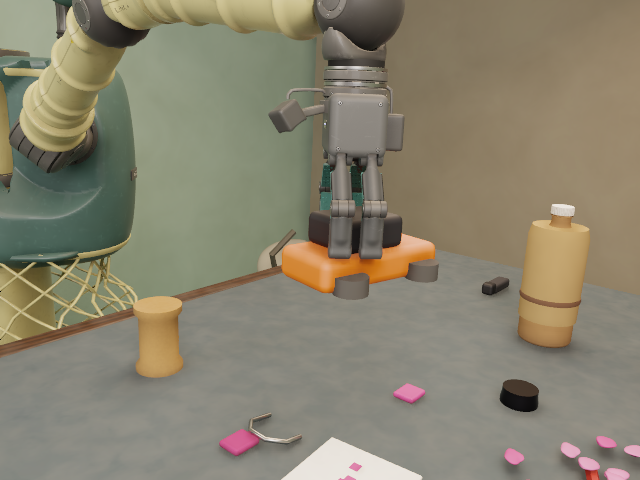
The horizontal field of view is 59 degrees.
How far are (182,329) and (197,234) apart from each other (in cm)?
209.7

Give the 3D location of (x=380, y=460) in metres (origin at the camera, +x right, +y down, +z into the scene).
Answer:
(0.080, 0.292, 0.753)

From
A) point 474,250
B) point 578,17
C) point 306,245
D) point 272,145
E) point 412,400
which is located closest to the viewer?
point 306,245

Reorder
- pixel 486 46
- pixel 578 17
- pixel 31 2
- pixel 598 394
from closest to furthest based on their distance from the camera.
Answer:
pixel 598 394
pixel 31 2
pixel 578 17
pixel 486 46

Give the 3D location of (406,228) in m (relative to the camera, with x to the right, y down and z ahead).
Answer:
(0.505, -0.067, 3.326)

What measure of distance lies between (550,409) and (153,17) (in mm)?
828

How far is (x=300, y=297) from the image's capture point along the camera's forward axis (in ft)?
4.452

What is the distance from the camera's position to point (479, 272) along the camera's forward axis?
1617 millimetres

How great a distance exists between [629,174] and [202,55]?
2.154 m

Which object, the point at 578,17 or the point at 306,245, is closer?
the point at 306,245

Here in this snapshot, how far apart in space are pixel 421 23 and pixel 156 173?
161.2 cm

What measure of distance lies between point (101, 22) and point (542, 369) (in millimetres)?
934

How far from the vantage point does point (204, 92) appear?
304.4 centimetres

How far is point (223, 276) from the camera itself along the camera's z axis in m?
3.408

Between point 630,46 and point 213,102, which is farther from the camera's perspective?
point 213,102

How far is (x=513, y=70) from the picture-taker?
2783 millimetres

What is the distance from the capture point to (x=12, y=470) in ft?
2.335

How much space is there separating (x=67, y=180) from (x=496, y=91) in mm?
2179

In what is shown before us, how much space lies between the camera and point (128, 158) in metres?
1.475

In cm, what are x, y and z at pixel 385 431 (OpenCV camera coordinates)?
(9.5, 27.9, 83.0)

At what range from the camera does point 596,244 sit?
2670 millimetres

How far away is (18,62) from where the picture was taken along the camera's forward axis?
128.9cm

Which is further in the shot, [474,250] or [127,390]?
[474,250]
